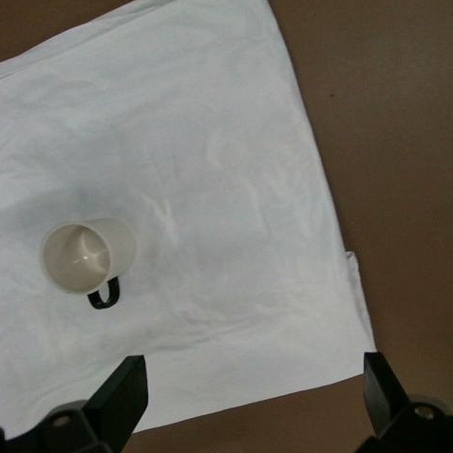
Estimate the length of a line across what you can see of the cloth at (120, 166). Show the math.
True span ≈ 61.5 cm
Edges: (85, 24), (184, 420)
Apparent span = √((184 - 85)² + (420 - 24)²) = 408 px
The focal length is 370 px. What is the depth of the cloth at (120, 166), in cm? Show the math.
Depth = focal length · true span / apparent span = 370 · 61.5 / 408 = 55.8 cm
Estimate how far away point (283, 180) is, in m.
0.531
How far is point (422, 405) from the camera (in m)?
0.107
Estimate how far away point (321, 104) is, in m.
0.518
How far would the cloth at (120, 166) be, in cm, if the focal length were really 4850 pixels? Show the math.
Depth = focal length · true span / apparent span = 4850 · 61.5 / 408 = 731.1 cm
